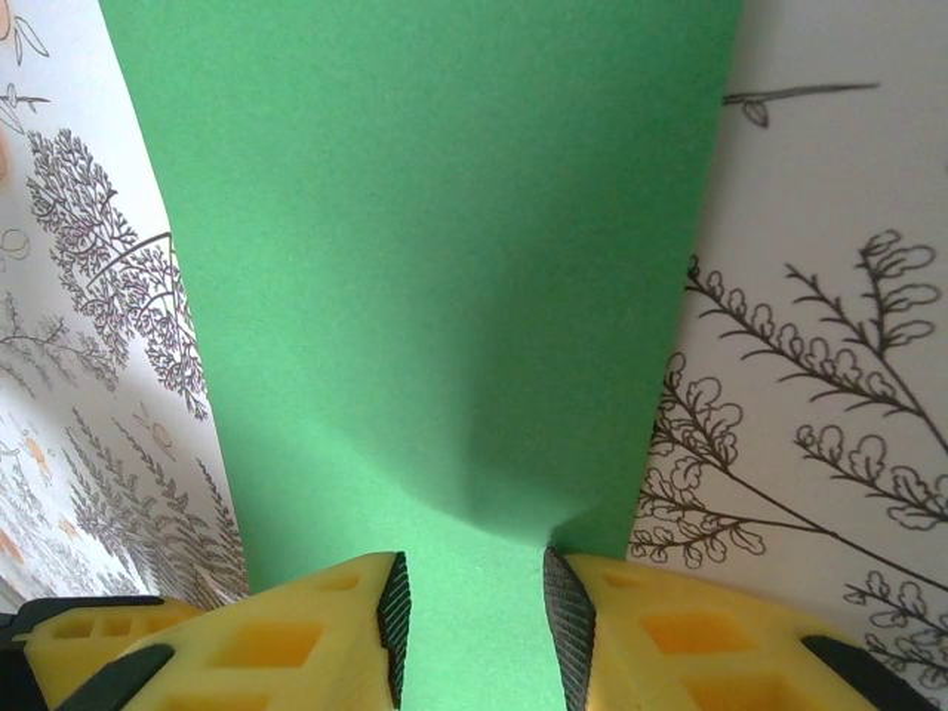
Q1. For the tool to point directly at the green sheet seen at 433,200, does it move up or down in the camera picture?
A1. Up

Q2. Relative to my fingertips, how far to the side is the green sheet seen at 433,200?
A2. Left: 0.7 cm

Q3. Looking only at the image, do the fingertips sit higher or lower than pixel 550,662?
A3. Higher

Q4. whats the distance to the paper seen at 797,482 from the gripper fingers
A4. Roughly 5.0 cm

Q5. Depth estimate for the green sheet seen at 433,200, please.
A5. Roughly 7.5 cm

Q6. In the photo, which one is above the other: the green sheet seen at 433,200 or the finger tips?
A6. The green sheet seen at 433,200

